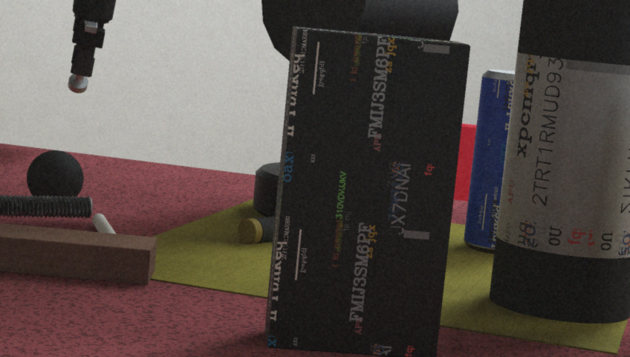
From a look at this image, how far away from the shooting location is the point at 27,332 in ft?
2.265

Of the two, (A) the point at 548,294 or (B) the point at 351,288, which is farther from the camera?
(A) the point at 548,294

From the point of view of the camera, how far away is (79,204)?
0.982m

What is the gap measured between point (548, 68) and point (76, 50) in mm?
606

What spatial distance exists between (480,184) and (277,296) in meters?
0.356

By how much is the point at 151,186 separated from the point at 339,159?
52.8 cm

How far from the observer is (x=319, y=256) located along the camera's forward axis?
0.700 meters

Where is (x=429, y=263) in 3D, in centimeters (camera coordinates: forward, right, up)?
(70.5, 5.8, -4.3)

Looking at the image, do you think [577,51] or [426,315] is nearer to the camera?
[426,315]

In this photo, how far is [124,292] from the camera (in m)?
0.796

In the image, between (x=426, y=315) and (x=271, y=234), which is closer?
(x=426, y=315)

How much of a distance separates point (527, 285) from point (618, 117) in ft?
0.374

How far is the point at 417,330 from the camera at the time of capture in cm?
71.0

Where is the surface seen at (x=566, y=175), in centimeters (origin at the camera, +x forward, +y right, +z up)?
(81.5, 14.8, 0.2)

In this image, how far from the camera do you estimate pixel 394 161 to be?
27.41 inches

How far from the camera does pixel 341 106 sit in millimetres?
690

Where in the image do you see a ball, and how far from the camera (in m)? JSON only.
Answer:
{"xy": [55, 175], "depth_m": 1.030}

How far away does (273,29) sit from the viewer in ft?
3.558
